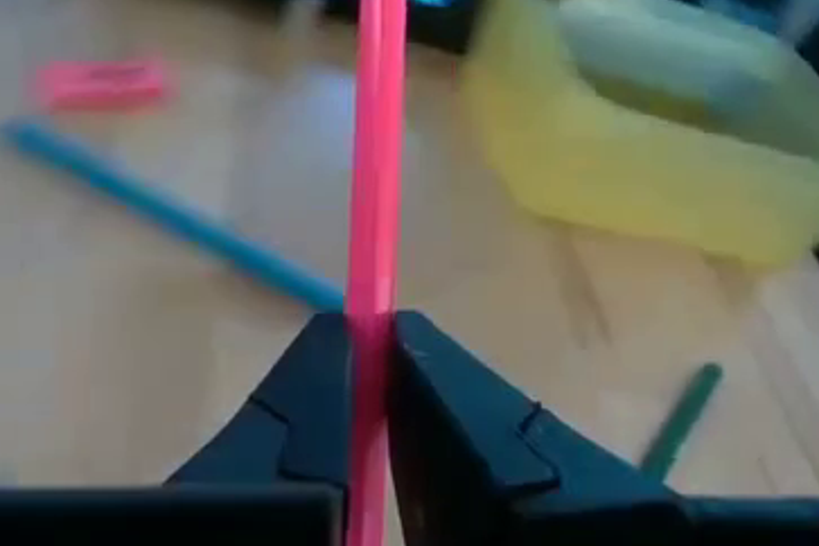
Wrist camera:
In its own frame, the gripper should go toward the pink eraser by 9.2 centimeters left and 0.9 centimeters up.
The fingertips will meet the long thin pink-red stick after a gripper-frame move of 0.1 centimeters left, 2.8 centimeters up and 1.4 centimeters forward.
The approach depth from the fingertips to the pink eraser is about 18.5 centimeters.
